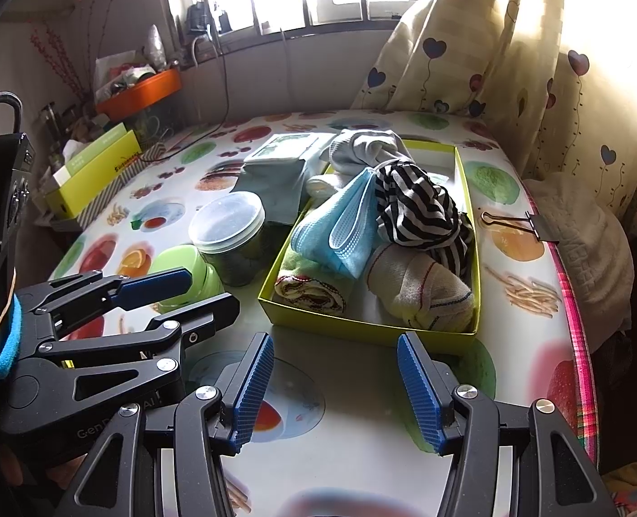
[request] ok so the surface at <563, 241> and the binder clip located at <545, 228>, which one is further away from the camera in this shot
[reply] The surface at <563, 241>.
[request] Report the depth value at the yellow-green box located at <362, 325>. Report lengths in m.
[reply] 0.168 metres.
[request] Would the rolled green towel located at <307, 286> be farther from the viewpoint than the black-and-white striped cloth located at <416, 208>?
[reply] Yes.
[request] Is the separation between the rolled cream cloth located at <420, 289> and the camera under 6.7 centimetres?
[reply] No.
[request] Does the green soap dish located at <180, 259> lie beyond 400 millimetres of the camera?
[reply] No.
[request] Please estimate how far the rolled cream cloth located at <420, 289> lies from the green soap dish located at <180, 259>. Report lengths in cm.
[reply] 17.4 centimetres.
